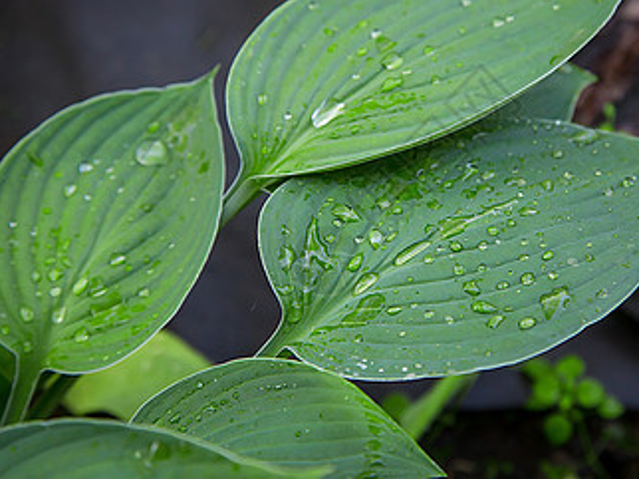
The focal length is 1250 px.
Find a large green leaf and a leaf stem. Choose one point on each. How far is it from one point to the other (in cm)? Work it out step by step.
Large green leaf: pixel (467, 249), depth: about 40.0 cm
Leaf stem: pixel (20, 390), depth: about 42.3 cm
Gap across the image: about 15.8 cm
Depth gap = 42.3 - 40.0 = 2.3 cm
Straight-line distance = sqrt(gap across the image^2 + depth gap^2) = sqrt(15.8^2 + 2.3^2) = 16.0 cm
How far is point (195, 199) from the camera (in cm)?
41.7
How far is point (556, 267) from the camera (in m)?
0.392
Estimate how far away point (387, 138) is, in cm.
41.4
